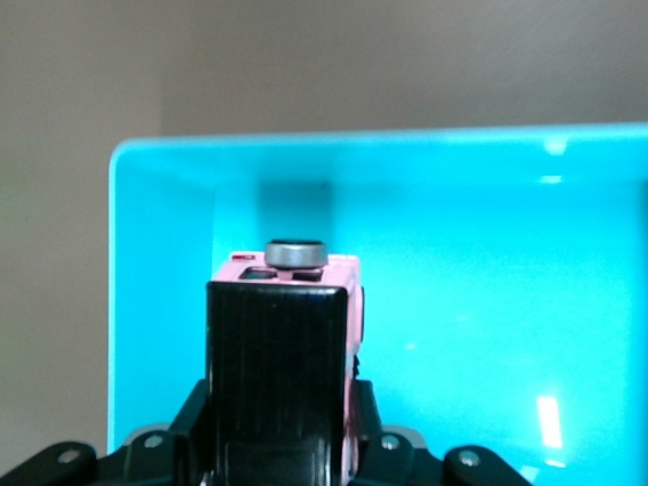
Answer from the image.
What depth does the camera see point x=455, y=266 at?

Somewhere near 0.289 m.

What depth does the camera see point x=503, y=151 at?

Somewhere near 0.226 m.

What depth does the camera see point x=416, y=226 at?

Somewhere near 0.294 m.

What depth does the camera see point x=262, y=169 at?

Somewhere near 0.283 m.

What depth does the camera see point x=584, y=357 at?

Somewhere near 0.271 m.

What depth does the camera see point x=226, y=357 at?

Somewhere near 0.126 m.

